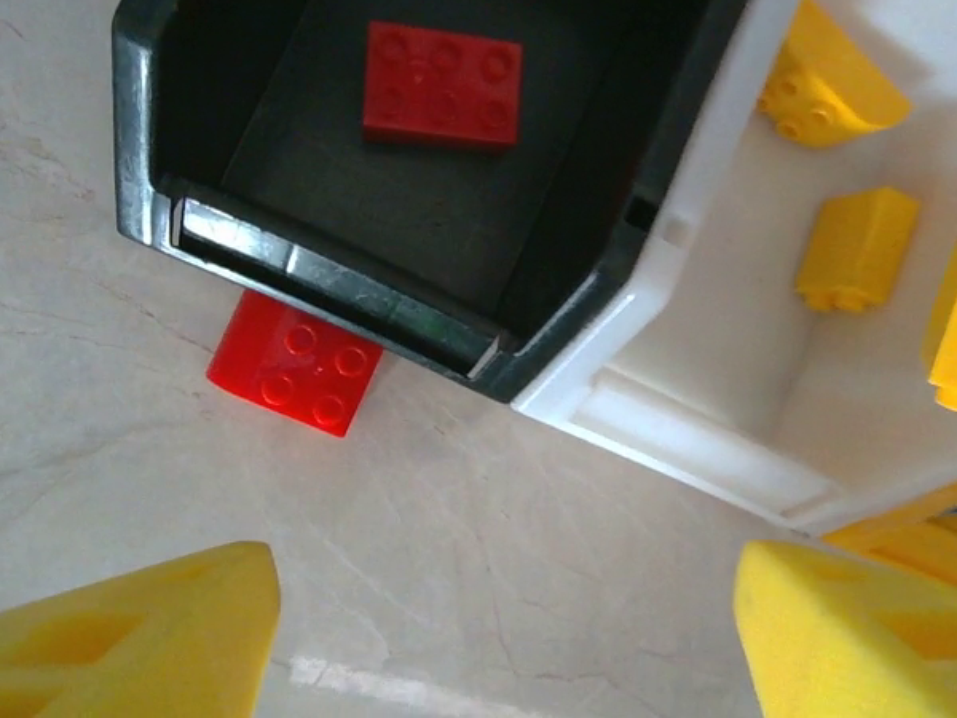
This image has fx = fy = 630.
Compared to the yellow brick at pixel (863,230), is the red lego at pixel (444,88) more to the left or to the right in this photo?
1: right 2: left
2
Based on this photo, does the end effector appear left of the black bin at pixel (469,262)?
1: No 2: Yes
1
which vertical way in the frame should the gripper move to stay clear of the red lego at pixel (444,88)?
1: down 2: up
1
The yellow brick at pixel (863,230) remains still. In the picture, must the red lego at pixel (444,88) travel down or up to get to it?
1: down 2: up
1
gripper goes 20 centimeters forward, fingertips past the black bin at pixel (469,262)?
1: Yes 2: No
1
